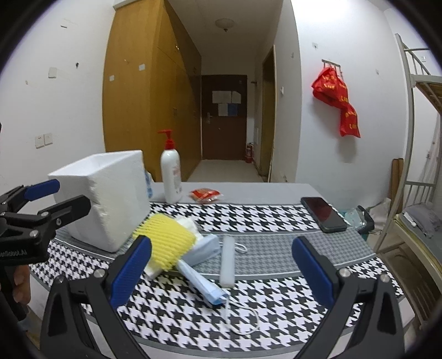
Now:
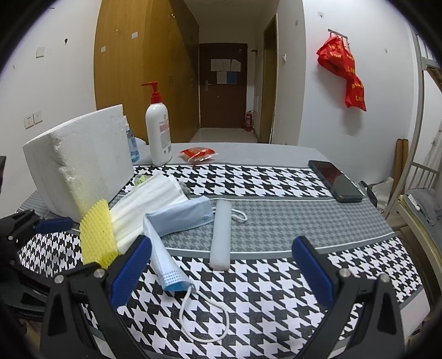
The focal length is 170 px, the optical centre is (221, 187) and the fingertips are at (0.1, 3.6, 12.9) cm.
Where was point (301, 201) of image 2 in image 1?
[291, 234]
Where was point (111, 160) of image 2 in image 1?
[133, 199]
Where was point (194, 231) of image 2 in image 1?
[207, 260]
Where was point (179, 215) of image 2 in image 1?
[199, 251]
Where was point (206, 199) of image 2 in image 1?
[215, 236]
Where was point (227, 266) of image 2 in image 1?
[232, 284]
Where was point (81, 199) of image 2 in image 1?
[110, 231]
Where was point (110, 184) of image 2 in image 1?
[132, 219]
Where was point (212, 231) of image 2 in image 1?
[220, 260]
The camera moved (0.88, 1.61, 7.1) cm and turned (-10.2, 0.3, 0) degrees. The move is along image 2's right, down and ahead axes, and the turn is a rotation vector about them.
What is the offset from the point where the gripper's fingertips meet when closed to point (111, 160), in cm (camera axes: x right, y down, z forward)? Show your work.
Same point in image 1: (133, 199)
Lens distortion: too large to triangulate
Depth by eye ≈ 25.8 cm
Right of the camera ≈ -20.0 cm
Down from the camera ≈ -5.0 cm
Offset = (right, down, depth) − fingertips = (-20.0, -5.0, 25.8) − (0.1, 3.6, 12.9) = (-20.1, -8.6, 12.9) cm
Between the fingers? no
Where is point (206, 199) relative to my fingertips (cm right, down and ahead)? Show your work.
Same point in image 1: (215, 236)
Lens distortion: small
With the camera's turn undone = (215, 236) rotated by (10.2, -0.3, 0) degrees = (214, 205)
Parallax in x = 214 − 206 = 8 px, too small to triangulate
Depth by eye ≈ 22.3 cm
Right of the camera = (x − centre x) × depth ÷ focal length = (206 − 221) × 22.3 ÷ 170 = -2.0 cm
Down from the camera = (y − centre y) × depth ÷ focal length = (199 − 187) × 22.3 ÷ 170 = 1.6 cm
Offset = (right, down, depth) − fingertips = (-2.0, 1.6, 22.3) − (0.1, 3.6, 12.9) = (-2.1, -2.0, 9.4) cm
Between the fingers? no
